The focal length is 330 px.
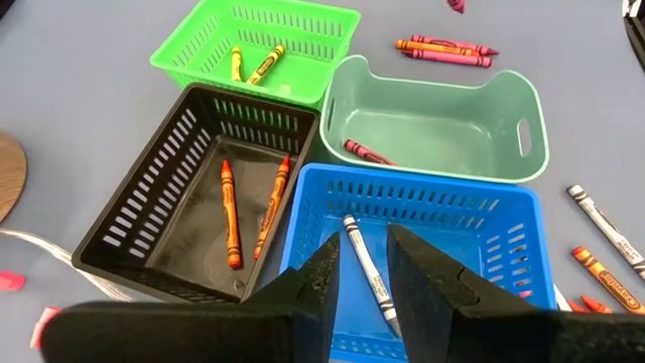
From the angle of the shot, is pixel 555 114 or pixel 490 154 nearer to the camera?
pixel 490 154

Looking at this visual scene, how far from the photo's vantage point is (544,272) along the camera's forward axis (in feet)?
0.594

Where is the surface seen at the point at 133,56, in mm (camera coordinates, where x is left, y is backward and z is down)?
(210, -353, -139)

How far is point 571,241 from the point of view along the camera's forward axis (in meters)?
0.247

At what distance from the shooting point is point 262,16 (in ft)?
1.050

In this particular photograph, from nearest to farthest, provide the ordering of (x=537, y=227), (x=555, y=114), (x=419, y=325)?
1. (x=419, y=325)
2. (x=537, y=227)
3. (x=555, y=114)

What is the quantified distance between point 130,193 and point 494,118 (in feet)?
0.956

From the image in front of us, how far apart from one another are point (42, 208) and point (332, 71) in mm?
265

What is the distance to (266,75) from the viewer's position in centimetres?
33.0

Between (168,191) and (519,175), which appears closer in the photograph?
(519,175)

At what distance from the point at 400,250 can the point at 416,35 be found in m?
0.330

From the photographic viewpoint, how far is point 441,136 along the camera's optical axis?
0.293 meters

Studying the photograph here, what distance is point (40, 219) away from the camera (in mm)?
266

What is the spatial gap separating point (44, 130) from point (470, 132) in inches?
15.71

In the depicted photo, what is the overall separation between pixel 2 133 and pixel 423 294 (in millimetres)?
374

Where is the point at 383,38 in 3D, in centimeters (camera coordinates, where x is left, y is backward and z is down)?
(-6.4, -35.8, -16.0)

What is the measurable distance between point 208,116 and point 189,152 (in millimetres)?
35

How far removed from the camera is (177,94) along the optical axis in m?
0.326

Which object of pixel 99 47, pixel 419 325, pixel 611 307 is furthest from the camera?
pixel 99 47

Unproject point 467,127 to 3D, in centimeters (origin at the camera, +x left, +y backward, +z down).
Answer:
(-12.9, -29.5, -5.2)

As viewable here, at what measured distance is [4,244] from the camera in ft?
0.840

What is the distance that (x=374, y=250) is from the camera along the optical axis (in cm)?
24.4

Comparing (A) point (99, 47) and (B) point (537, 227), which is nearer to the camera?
(B) point (537, 227)
